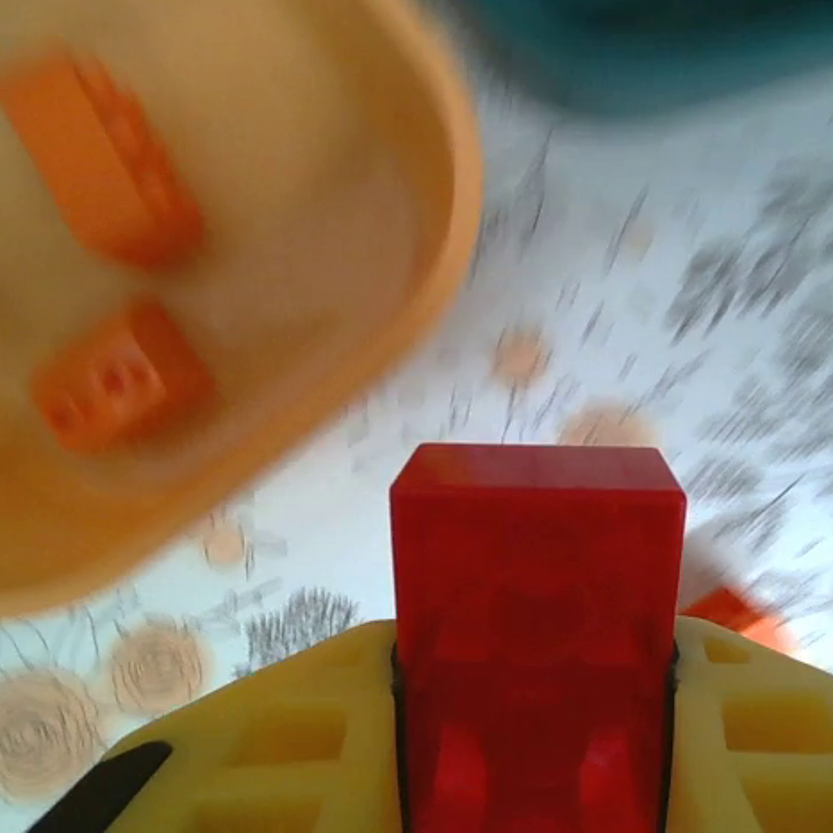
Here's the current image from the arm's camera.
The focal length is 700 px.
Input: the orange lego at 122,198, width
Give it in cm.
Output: 2.9
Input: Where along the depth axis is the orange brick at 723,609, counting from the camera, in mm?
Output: 203
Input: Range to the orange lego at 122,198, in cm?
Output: 16.8
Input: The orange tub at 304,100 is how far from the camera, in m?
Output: 0.199
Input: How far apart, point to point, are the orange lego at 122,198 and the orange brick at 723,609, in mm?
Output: 194
